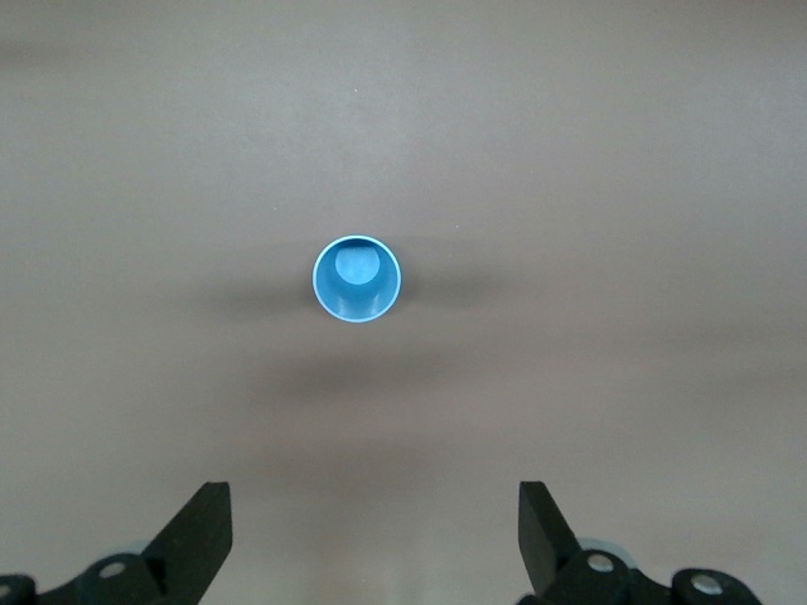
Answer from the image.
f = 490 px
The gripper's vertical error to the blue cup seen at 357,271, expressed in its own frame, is 69 millimetres up.
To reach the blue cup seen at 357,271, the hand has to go left.
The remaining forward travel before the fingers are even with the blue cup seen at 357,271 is 373 millimetres.
